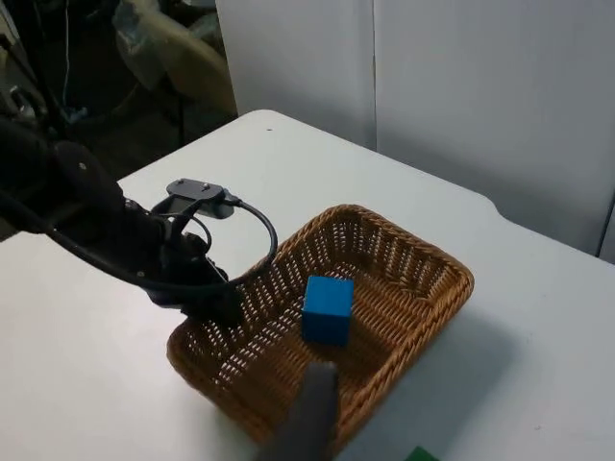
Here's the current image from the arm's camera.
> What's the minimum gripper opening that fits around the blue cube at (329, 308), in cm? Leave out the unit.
5.2
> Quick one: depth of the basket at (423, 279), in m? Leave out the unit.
0.680
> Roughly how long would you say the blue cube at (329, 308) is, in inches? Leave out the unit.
2.9
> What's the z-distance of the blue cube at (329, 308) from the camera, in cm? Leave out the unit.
61.4
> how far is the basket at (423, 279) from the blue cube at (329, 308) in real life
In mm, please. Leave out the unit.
132
